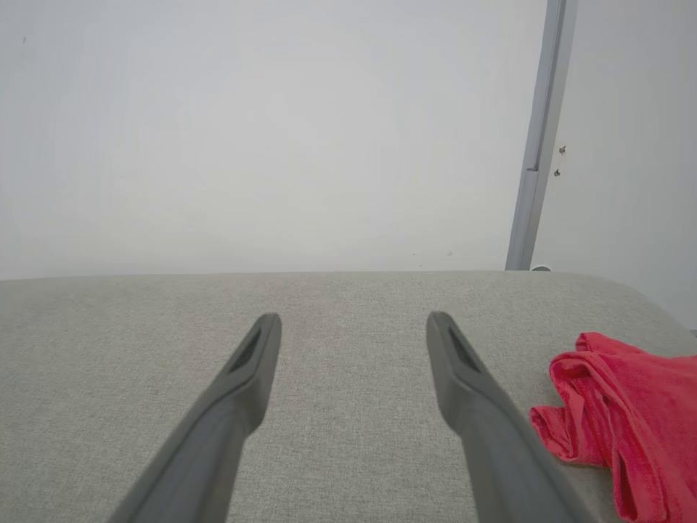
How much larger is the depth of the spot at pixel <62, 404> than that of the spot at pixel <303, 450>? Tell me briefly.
Something like 4.6 cm.
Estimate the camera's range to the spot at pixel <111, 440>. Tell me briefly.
Somewhere near 25.7 cm.
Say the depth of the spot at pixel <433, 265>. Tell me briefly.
Looks like 67.0 cm.
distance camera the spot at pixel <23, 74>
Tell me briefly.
Estimated at 53.9 cm.
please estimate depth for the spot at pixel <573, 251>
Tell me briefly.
I'd say 66.5 cm.
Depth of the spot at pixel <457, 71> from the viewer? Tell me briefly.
52.3 cm from the camera.
